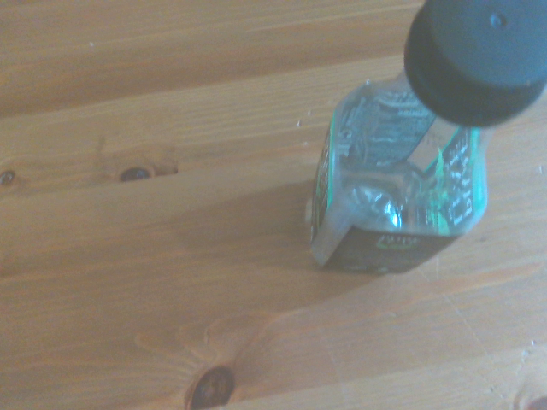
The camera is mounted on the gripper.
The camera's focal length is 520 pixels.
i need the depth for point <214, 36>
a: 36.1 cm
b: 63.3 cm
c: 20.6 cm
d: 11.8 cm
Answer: a
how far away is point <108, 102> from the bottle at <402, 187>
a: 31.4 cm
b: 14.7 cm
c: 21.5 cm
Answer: c
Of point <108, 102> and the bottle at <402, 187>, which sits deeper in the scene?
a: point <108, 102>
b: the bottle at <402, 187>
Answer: a
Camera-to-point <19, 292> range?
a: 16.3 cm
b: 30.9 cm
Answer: b
